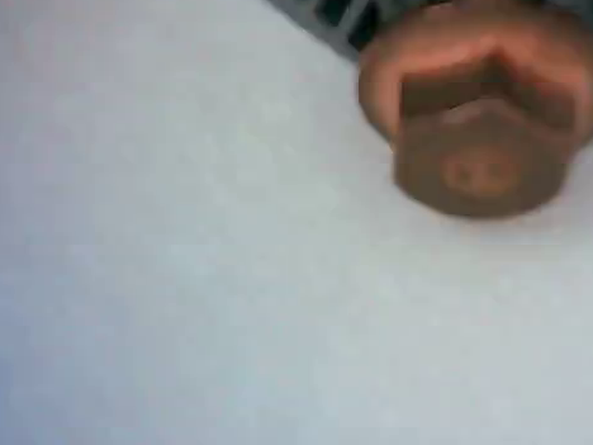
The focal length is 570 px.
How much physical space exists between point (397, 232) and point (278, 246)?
3.2 centimetres

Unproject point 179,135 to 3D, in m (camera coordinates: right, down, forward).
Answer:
(-0.029, -0.021, 0.142)

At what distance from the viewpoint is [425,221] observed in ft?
0.482

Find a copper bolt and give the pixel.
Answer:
(485, 122)

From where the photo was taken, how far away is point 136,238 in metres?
0.157

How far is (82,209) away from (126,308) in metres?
0.032

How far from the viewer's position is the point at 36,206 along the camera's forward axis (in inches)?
6.05

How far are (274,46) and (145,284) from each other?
0.249 feet

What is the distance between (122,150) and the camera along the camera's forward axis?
0.145m

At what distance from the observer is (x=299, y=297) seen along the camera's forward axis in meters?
0.161

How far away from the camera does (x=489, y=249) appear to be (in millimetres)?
150

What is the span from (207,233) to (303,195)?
1.11 inches

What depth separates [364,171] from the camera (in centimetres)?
14.2

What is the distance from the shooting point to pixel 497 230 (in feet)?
0.482

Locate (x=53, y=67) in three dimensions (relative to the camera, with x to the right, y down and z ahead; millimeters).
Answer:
(-56, -36, 136)
